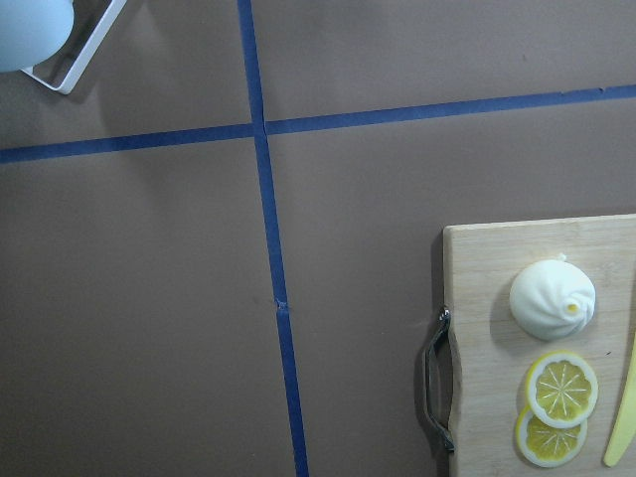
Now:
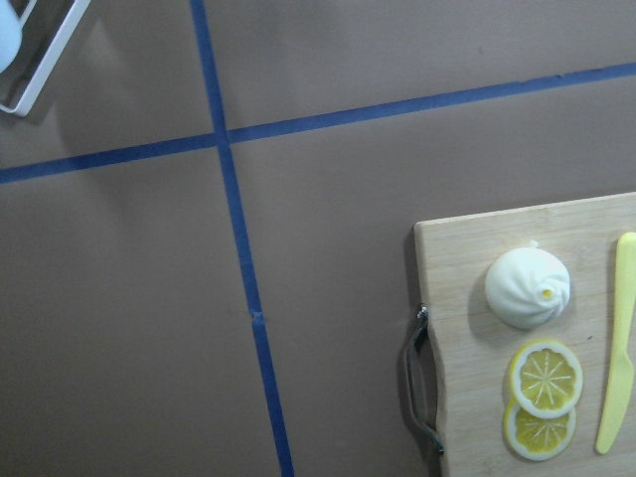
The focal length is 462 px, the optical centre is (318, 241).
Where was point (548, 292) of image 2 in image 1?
[573, 307]
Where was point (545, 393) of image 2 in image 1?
[559, 403]
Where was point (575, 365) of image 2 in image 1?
[592, 378]
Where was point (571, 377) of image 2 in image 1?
[587, 390]
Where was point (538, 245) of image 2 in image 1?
[566, 259]
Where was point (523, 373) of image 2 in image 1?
[539, 382]
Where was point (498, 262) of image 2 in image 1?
[525, 273]
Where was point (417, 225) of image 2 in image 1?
[447, 229]
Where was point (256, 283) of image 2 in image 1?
[283, 275]
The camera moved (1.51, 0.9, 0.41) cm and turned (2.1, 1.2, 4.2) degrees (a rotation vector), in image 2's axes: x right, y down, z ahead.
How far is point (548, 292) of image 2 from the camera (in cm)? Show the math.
Same point in image 1: (573, 307)
Lens distortion: small
With the camera's turn undone = (573, 307) rotated by (-2.1, -1.2, -4.2) degrees = (567, 305)
Shift in x = 567 − 548 = 19 px
Pixels from centre = 567 − 318 = 249 px
Depth = (focal length × move right − pixels from centre × move ahead) ÷ shift = (462 × 1.51 − 249 × 0.41) ÷ 19 = (697.62 − 102.09) ÷ 19 = 595.53 ÷ 19 = 31.3 cm
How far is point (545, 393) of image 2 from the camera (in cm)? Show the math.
Same point in image 1: (559, 403)
Lens distortion: small
With the camera's turn undone = (559, 403) rotated by (-2.1, -1.2, -4.2) degrees = (562, 402)
Shift in x = 562 − 545 = 17 px
Pixels from centre = 562 − 318 = 244 px
Depth = (focal length × move right − pixels from centre × move ahead) ÷ shift = (462 × 1.51 − 244 × 0.41) ÷ 17 = (697.62 − 100.04) ÷ 17 = 597.58 ÷ 17 = 35.2 cm
